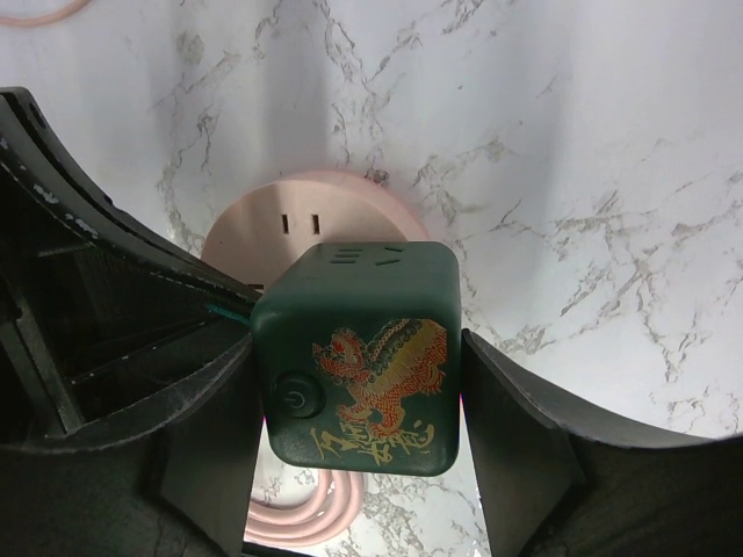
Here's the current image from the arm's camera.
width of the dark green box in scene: 5.5 cm
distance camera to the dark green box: 11.5 cm
